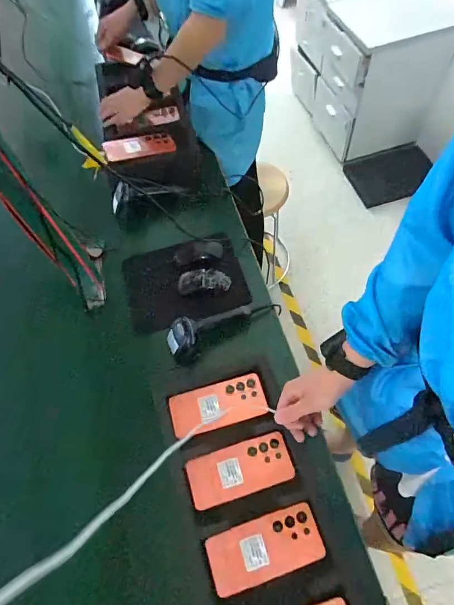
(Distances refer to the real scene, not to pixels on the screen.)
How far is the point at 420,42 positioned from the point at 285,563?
1.928 metres

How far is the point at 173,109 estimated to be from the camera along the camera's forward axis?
3.314ft

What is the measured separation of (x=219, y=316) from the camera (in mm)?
743

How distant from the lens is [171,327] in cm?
73.1

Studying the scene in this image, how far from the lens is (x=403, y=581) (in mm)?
1165

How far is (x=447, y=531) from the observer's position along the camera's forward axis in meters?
0.515

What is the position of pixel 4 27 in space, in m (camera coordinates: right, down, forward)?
(-0.661, -0.820, 1.089)

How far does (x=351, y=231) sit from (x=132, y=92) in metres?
1.307

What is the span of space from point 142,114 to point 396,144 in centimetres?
164.6

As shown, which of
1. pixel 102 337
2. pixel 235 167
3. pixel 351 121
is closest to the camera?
pixel 102 337

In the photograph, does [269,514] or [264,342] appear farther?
[264,342]

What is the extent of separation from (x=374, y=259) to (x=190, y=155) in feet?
3.922

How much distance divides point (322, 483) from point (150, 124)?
0.984m

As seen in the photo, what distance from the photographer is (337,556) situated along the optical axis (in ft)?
1.825

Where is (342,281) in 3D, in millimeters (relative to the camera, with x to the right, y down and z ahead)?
(561, -102, 1756)

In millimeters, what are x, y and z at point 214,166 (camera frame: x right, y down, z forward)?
(-34, -391, 1043)

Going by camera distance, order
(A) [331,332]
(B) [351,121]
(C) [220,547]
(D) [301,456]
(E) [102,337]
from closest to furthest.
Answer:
1. (C) [220,547]
2. (D) [301,456]
3. (E) [102,337]
4. (A) [331,332]
5. (B) [351,121]

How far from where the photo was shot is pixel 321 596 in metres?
0.535

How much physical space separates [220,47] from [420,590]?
1.675m

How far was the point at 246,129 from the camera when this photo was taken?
1.103m

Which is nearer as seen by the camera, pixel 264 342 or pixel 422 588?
pixel 264 342

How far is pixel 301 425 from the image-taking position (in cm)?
55.6

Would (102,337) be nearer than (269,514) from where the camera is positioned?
No
